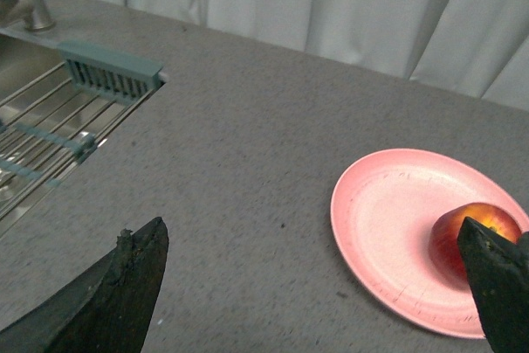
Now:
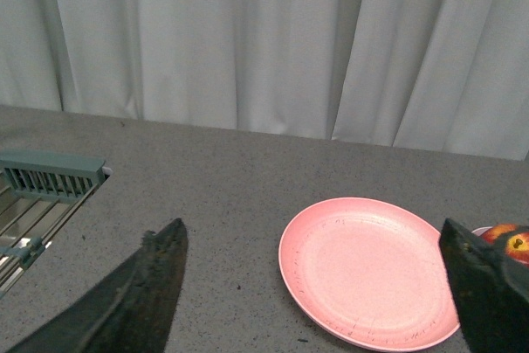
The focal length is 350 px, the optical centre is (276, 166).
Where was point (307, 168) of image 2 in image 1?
[377, 108]
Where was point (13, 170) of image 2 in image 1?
[74, 63]
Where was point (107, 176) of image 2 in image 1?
[163, 82]
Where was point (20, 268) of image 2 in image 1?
[74, 162]
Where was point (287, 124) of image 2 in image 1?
[362, 54]
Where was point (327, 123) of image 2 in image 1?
[409, 60]
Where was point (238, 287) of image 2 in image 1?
[282, 226]
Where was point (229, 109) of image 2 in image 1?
[299, 27]
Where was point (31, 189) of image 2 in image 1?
[91, 84]
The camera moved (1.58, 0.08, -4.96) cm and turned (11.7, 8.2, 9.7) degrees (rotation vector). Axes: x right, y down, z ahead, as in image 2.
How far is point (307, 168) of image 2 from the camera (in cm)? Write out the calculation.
Match in image 1: (377, 108)
Lens distortion: small
With the camera's turn undone = (377, 108) rotated by (-11.7, -8.2, -9.7) degrees = (319, 169)
Parallax in x = 319 - 307 = 12 px
Pixels from centre = 319 - 276 = 43 px
Depth = (focal length × move right - pixels from centre × move ahead) / parallax = (350 × 1.58 - 43 × (-4.96)) / 12 = (553 - (-213.28)) / 12 = 766.28 / 12 = 63.9 cm
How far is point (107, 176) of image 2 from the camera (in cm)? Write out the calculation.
Match in image 1: (163, 82)
Lens distortion: small
With the camera's turn undone = (163, 82) rotated by (-11.7, -8.2, -9.7) degrees = (101, 177)
Parallax in x = 101 - 107 = -6 px, too small to triangulate
Estimated depth ≈ 62.5 cm
